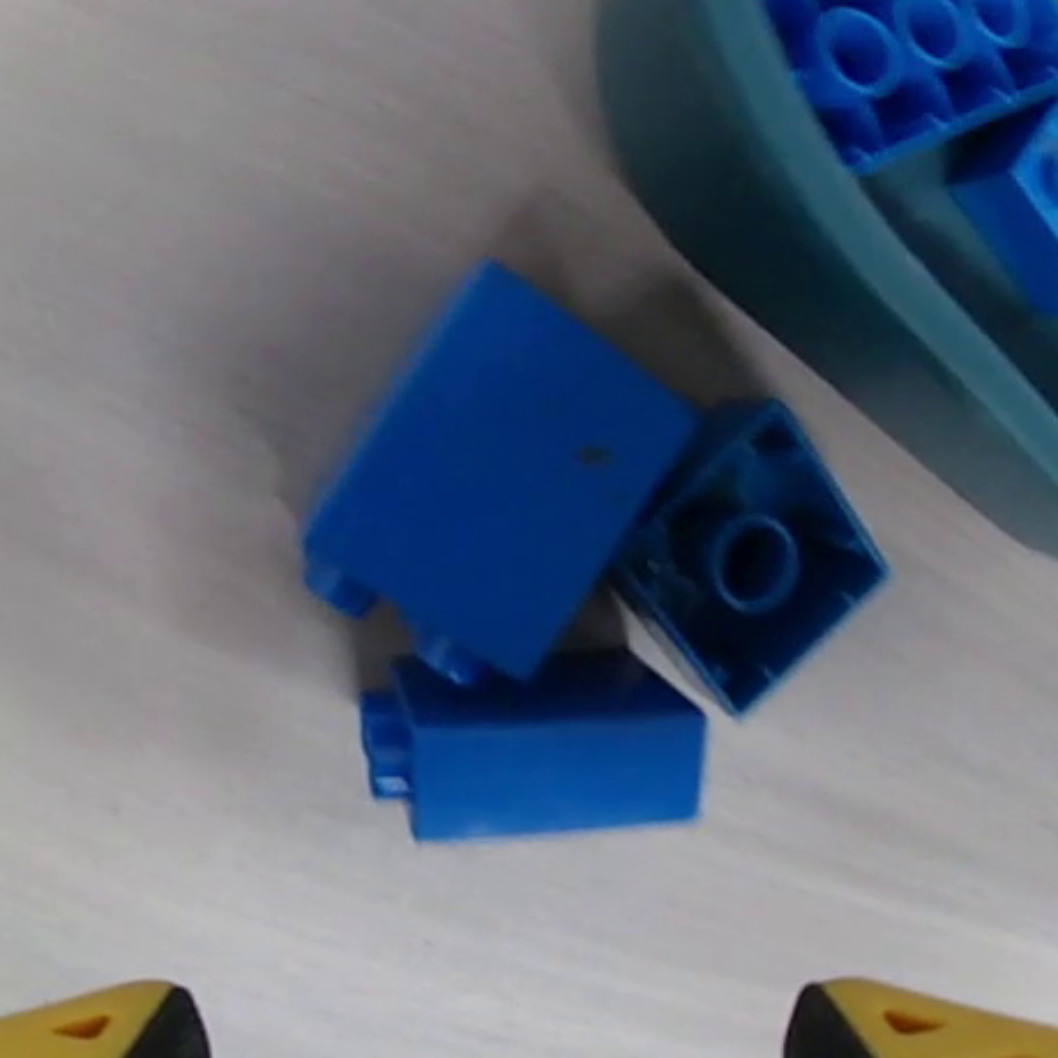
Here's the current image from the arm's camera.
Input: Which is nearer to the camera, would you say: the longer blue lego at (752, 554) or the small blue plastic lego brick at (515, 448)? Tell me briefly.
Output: The small blue plastic lego brick is closest.
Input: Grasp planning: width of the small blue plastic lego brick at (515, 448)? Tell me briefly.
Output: I'd say 32 millimeters.
